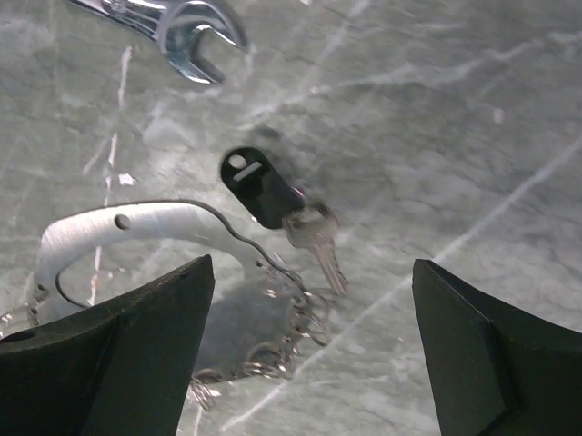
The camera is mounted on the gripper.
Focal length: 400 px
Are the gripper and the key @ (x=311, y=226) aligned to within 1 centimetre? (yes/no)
No
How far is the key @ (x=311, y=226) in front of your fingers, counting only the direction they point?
Approximately 4.1 centimetres
